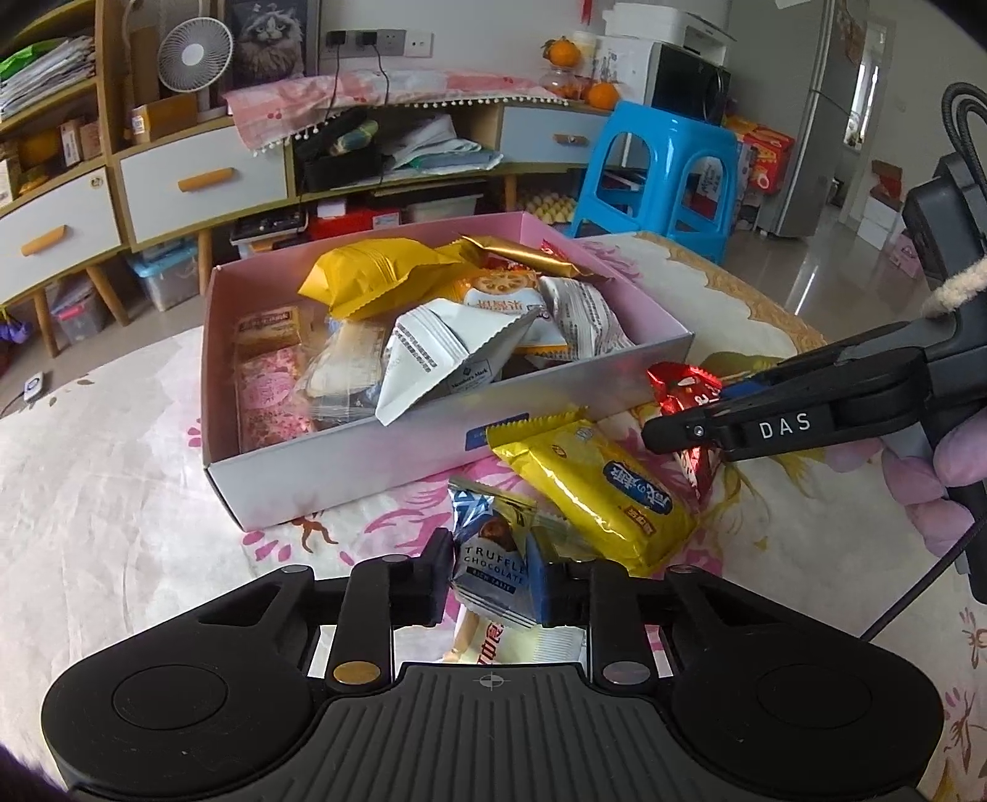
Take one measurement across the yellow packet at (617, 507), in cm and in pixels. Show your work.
Physical size ~ 8.3 cm
Endpoints: (525, 421), (670, 557)
Apparent size = sqrt((670 - 525)**2 + (557 - 421)**2) = 199 px
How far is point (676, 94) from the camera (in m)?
1.129
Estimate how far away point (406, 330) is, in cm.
19.3
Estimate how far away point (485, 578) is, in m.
0.135
